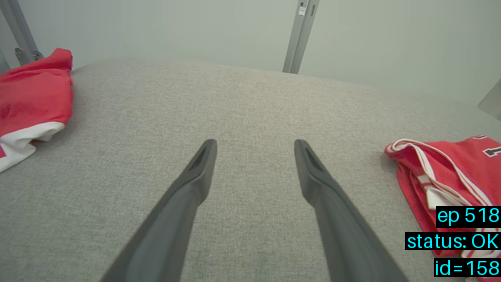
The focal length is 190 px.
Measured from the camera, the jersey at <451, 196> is 18 centimetres away.
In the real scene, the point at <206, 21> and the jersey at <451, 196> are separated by 75 centimetres, point to point.
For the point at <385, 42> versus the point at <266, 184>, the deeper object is the point at <385, 42>.
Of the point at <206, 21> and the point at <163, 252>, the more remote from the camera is the point at <206, 21>.
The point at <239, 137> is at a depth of 25 centimetres.
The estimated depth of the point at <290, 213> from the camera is 19 centimetres.
